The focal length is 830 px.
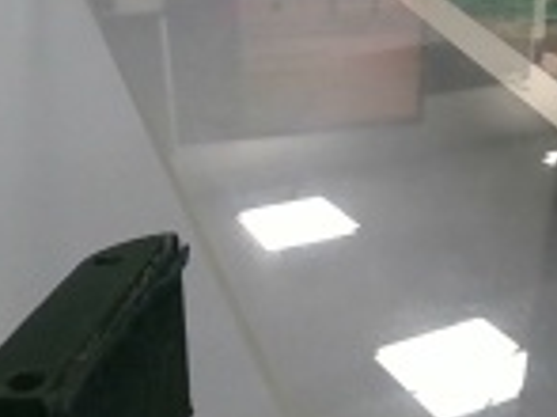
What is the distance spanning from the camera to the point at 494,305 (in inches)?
7.40

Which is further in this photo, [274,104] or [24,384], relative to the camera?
[274,104]

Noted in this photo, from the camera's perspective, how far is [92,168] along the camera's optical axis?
0.202 meters

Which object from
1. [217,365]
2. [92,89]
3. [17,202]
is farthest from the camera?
[92,89]

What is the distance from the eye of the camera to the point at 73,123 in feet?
0.691

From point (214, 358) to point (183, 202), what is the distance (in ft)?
0.139

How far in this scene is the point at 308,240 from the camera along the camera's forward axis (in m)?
0.194

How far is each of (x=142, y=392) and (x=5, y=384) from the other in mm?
17

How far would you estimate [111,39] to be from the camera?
23.2cm

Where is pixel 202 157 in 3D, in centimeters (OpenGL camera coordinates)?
(-1.8, 1.2, -20.8)

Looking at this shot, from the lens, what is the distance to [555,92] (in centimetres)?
17.9

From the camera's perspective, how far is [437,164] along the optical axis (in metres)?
0.215

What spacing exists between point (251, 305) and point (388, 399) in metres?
0.036

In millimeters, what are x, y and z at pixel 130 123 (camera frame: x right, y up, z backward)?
(-36, 21, -213)

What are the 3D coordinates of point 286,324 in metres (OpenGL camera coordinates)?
(0.002, -0.025, -0.179)

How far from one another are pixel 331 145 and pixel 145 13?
0.226 feet

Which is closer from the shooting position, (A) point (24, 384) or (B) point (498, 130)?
(A) point (24, 384)

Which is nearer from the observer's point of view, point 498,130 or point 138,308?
point 138,308

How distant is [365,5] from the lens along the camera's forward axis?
25.7cm

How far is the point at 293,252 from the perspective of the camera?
0.192 m

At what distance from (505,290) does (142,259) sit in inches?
4.81

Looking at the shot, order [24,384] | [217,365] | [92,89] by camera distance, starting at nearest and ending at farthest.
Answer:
[24,384], [217,365], [92,89]

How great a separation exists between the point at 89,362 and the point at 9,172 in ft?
0.447
